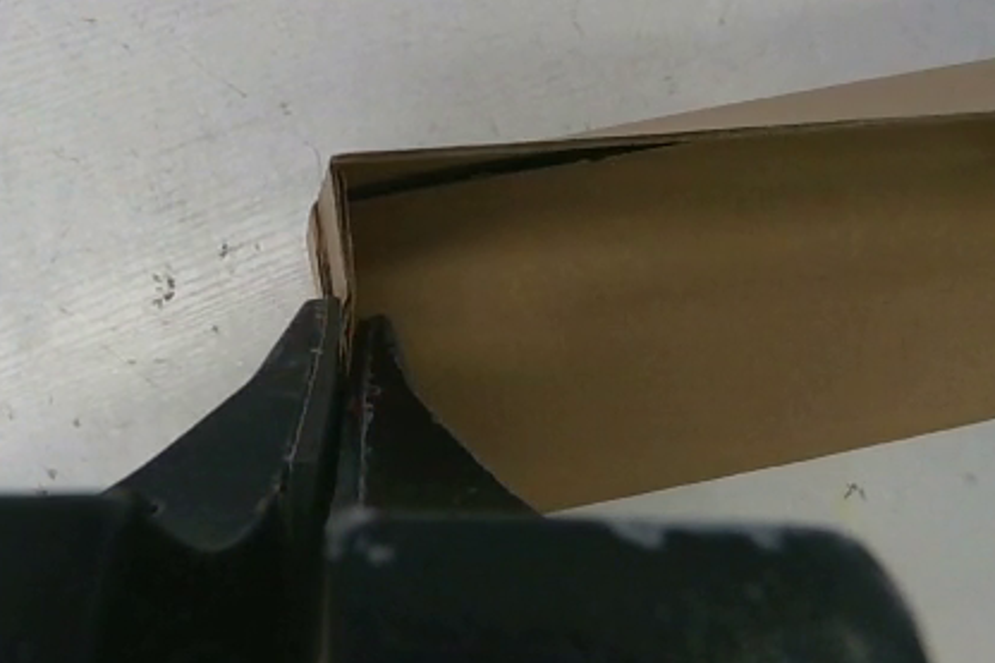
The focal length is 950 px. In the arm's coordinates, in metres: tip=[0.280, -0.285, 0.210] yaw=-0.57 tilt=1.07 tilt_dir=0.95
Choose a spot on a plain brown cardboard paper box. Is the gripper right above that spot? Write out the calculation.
Plain brown cardboard paper box: at (706, 295)
Where the gripper would land: (329, 370)
Gap right in the image ≈ 0.076 m
Gap up in the image ≈ 0.011 m
Image right, in the arm's axes = (cos(yaw), sin(yaw)) = (cos(-0.57), sin(-0.57)) = (0.842, -0.540)
Image up, in the arm's axes = (-sin(yaw), cos(yaw)) = (0.540, 0.842)
Move = gap right · image right + gap up · image up = 0.076 · (0.842, -0.540) + 0.011 · (0.540, 0.842) = (0.070, -0.032) m
Goal = tip + move = (0.280, -0.285) + (0.070, -0.032) = (0.350, -0.317) m
Distance to move = √(0.070² + (-0.032)²) = 0.077 m
Lined up (within 0.02 m)? 0.077 ≥ 0.02, so no
